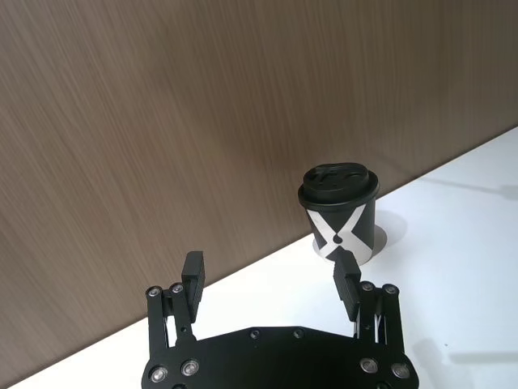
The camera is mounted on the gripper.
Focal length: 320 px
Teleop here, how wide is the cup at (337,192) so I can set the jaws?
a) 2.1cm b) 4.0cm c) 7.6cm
c) 7.6cm
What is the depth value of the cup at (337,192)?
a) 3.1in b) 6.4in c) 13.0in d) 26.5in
c) 13.0in
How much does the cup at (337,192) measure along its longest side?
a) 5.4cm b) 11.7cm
b) 11.7cm
